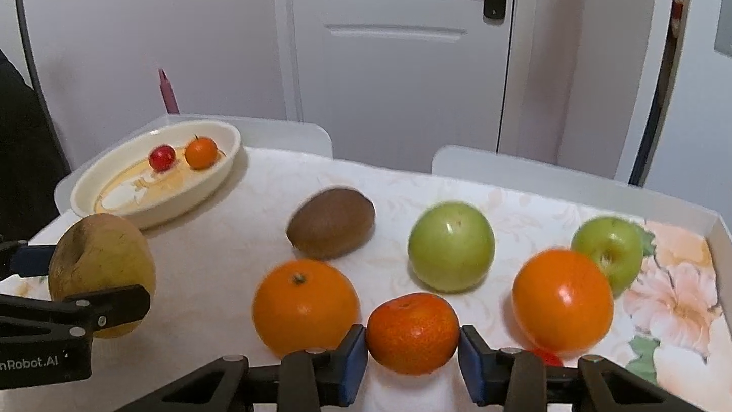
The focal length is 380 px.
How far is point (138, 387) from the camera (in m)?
0.168
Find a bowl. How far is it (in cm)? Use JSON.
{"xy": [122, 185], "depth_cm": 33.1}
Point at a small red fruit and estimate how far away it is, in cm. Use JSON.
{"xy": [161, 158], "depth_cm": 34.2}
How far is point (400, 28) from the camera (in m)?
1.057
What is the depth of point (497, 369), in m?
0.099
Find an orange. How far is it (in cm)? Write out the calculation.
Position in the image: (411, 334)
Opposite edges: (403, 295), (423, 373)
Apparent size = sqrt((423 - 403)**2 + (373 - 295)**2) = 81 px
Physical size ~ 2.9 cm
Depth = focal length * physical size / apparent size = 380 * 2.9 / 81 = 13.6 cm
